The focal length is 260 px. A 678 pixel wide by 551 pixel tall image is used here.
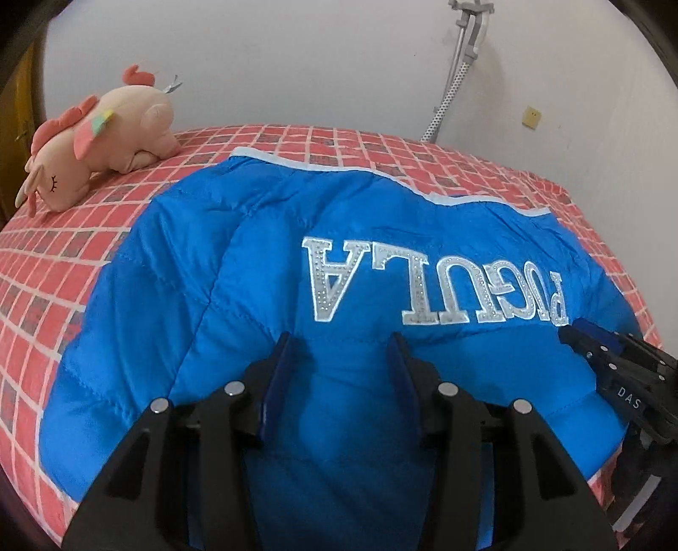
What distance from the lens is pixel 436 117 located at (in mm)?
605

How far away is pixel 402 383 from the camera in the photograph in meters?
0.09

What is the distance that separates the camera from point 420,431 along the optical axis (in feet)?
0.20

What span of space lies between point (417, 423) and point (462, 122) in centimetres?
104.1

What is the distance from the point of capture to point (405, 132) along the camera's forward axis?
79.5 cm

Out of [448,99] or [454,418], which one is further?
[448,99]

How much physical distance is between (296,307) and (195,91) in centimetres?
97.3

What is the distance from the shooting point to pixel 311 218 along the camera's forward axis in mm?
153

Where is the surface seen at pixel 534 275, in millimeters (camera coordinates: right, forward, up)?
(149, 160, 3)

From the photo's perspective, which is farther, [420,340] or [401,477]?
[420,340]

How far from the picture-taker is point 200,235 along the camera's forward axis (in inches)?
5.19

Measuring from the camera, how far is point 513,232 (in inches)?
7.73

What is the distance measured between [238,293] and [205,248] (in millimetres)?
34

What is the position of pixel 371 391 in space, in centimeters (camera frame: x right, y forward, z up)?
(1.3, 10.2, -4.7)

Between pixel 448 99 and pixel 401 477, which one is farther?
pixel 448 99

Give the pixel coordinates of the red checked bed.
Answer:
[62, 255]

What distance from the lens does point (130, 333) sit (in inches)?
3.65

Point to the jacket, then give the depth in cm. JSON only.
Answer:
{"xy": [263, 305], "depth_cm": 11.9}

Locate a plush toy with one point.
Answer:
[97,136]

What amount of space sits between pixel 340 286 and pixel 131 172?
411 mm
